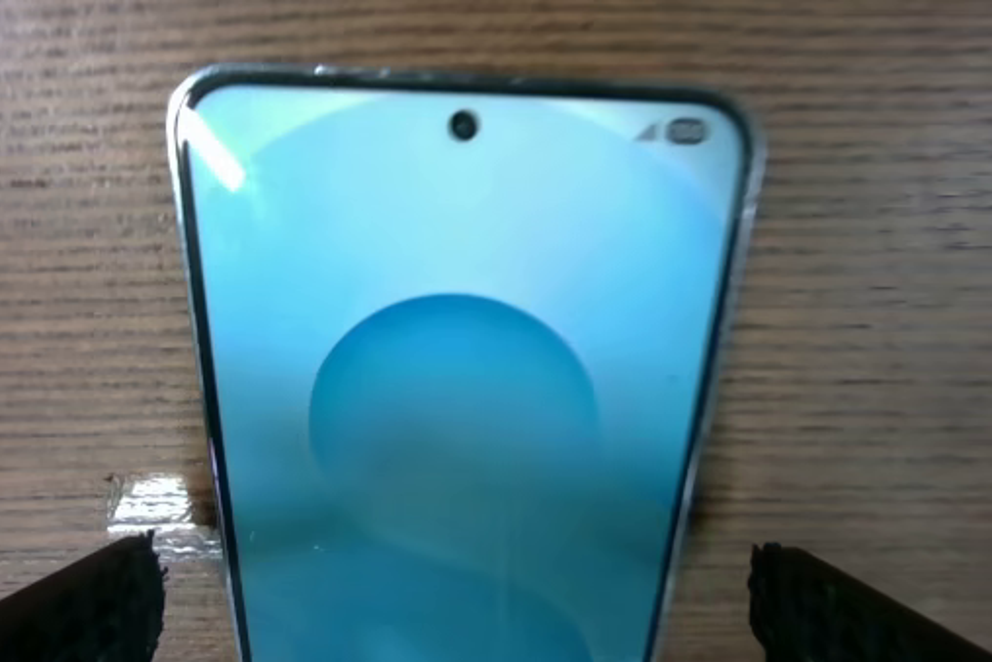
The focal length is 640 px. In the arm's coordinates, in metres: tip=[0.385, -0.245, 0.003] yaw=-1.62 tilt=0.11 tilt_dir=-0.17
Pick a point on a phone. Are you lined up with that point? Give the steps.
Phone: at (465, 235)
Going straight down, the gripper lands at: (463, 554)
Error right in the image ≈ -0.001 m
Error up in the image ≈ 0.051 m
Image right, in the arm's axes = (cos(yaw), sin(yaw)) = (cos(-1.62), sin(-1.62)) = (-0.049, -0.999)
Image up, in the arm's axes = (-sin(yaw), cos(yaw)) = (0.999, -0.049)
Move = error right * image right + error up * image up = -0.001 * (-0.049, -0.999) + 0.051 * (0.999, -0.049) = (0.051, -0.001) m
New position = tip + move = (0.385, -0.245) + (0.051, -0.001) = (0.436, -0.246) m
Length of the move = sqrt(0.051^2 + (-0.001)^2) = 0.051 m
Lined up (within 0.02 m)? 0.051 >= 0.02, so no
